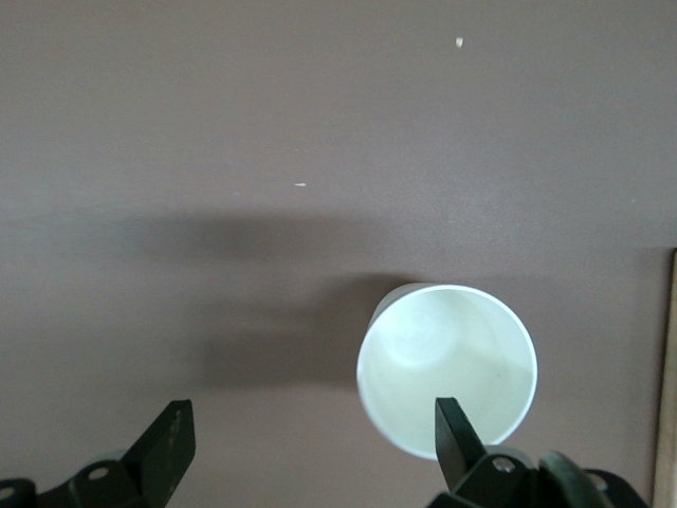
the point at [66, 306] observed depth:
10.2 inches
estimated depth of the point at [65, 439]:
10.4 inches
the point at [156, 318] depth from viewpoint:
10.1 inches
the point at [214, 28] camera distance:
9.6 inches
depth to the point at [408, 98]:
9.6 inches
